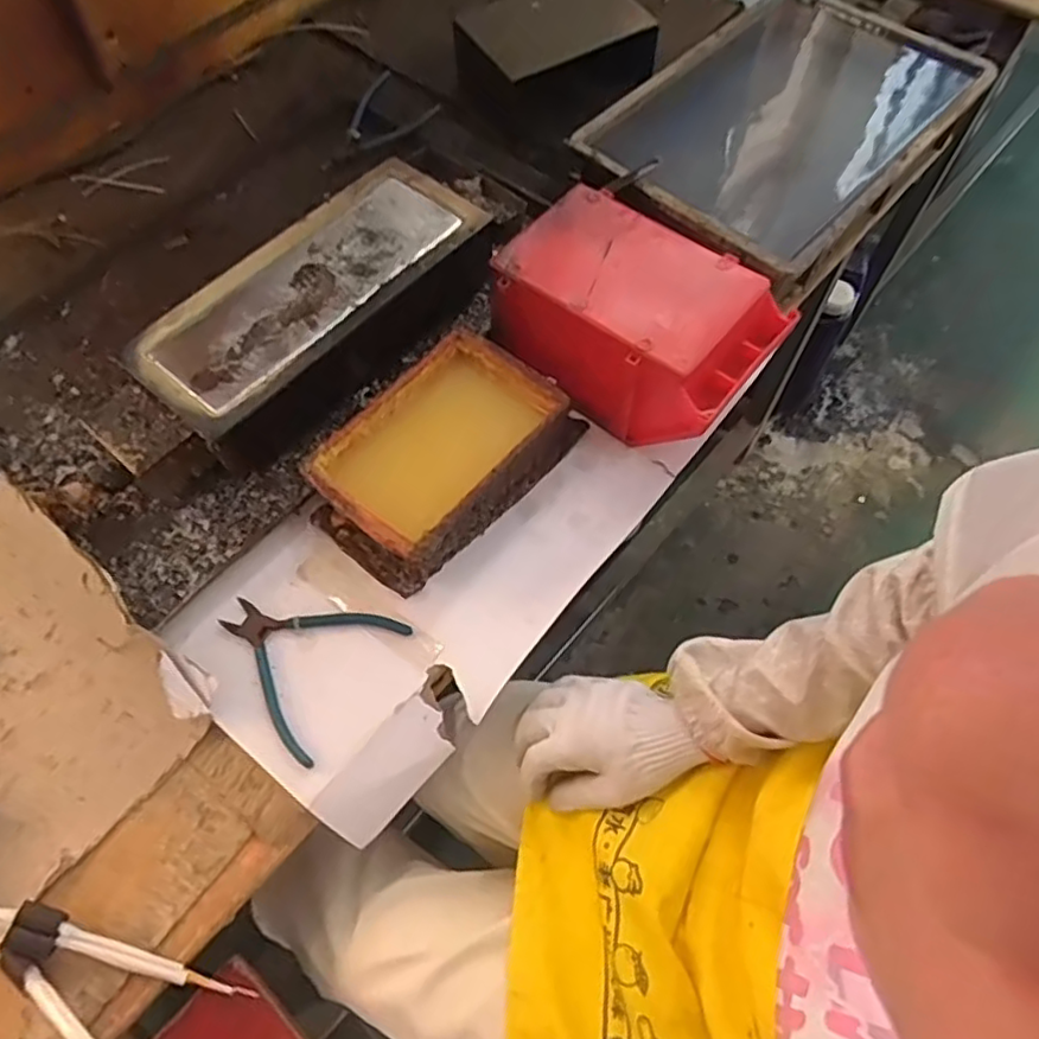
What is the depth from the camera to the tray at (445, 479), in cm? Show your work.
Opposite edges: (340, 547), (534, 371)
Real size across the line of sight ≈ 22.7 cm
Apparent size = √((534 − 340)² + (547 − 371)²) = 262 px
Focal length ≈ 730 px
Distance from the camera = focal length × real size / apparent size = 730 × 22.7 / 262 = 63.2 cm
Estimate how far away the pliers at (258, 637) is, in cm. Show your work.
Opposite edges: (406, 623), (299, 765)
Real size across the line of sight ≈ 14.3 cm
Apparent size = √((406 − 299)² + (765 − 623)²) = 178 px
Distance from the camera = focal length × real size / apparent size = 730 × 14.3 / 178 = 58.6 cm
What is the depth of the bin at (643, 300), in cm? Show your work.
Opposite edges: (524, 229), (731, 400)
Real size across the line of sight ≈ 24.2 cm
Apparent size = √((731 − 524)² + (400 − 229)²) = 268 px
Distance from the camera = focal length × real size / apparent size = 730 × 24.2 / 268 = 65.9 cm
